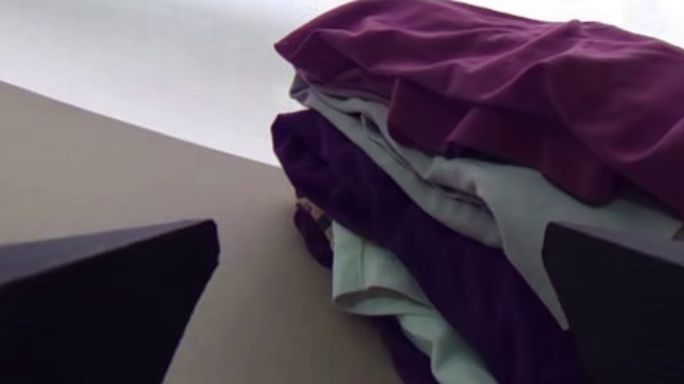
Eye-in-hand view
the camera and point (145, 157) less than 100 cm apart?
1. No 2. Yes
2
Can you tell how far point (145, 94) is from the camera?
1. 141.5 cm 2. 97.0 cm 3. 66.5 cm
3
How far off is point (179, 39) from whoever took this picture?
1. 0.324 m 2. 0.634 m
2
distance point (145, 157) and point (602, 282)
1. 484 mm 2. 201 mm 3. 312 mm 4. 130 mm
1
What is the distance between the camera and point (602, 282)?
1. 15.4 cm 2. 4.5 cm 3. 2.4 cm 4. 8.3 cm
4
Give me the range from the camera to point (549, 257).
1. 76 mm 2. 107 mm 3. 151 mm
2
